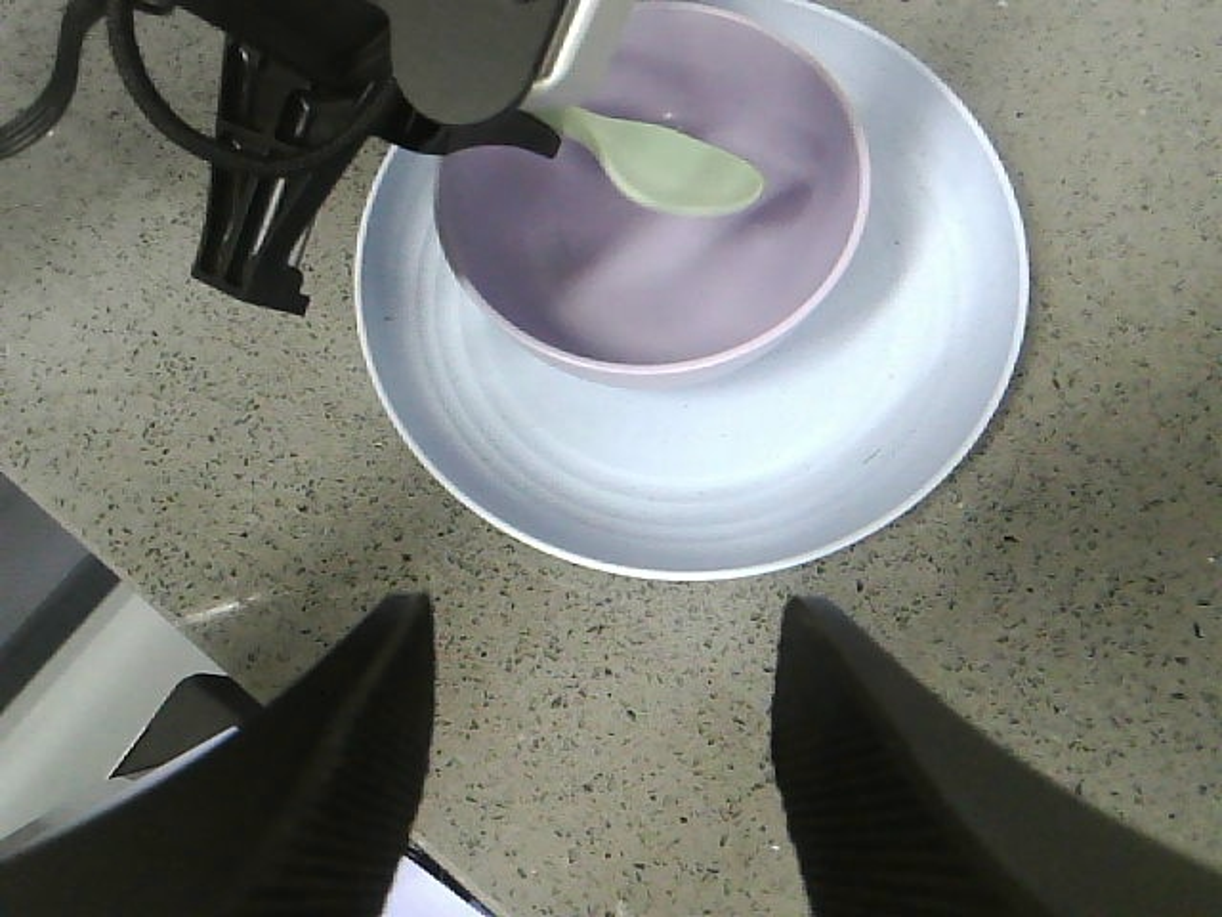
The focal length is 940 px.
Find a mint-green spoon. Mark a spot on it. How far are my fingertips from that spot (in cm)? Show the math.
Where the fingertips would meet: pixel (610, 660), depth ~ 12.0 cm
Mint-green spoon: pixel (659, 167), depth ~ 29.4 cm
Forward = object depth - fingertip depth = 29.4 - 12.0 = 17.4 cm
Right of the fingertips ~ 1.5 cm
Down from the fingertips ~ -11.1 cm
Straight-line distance = sqrt(forward**2 + right**2 + down**2) = sqrt(17.4**2 + 1.5**2 + (-11.1)**2) = 20.7 cm
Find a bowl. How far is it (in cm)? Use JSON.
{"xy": [631, 295], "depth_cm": 33.6}
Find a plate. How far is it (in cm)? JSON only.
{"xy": [749, 472], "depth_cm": 31.4}
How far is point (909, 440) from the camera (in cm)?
30.8
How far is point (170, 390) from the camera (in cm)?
34.5
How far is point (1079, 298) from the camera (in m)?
0.341
